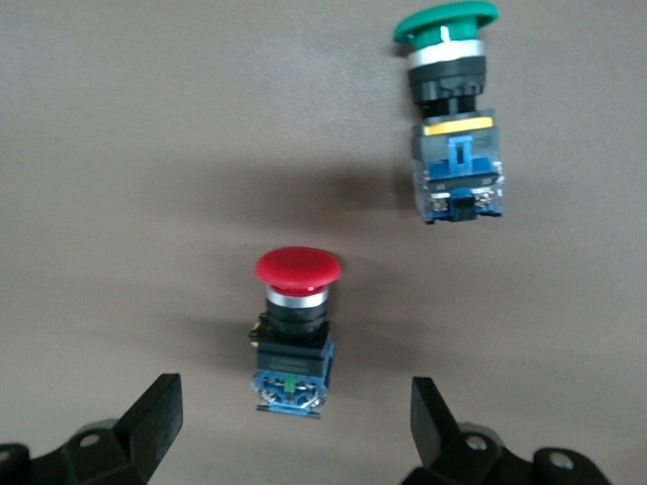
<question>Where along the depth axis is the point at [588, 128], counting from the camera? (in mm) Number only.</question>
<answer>170</answer>
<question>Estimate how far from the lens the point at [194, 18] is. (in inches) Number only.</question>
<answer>6.9</answer>
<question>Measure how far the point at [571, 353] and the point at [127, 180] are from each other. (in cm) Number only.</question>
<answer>24.2</answer>
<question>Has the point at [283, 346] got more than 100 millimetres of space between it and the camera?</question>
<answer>Yes</answer>
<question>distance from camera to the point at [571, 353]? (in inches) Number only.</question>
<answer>7.8</answer>
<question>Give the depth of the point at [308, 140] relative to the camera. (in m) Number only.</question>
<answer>0.183</answer>
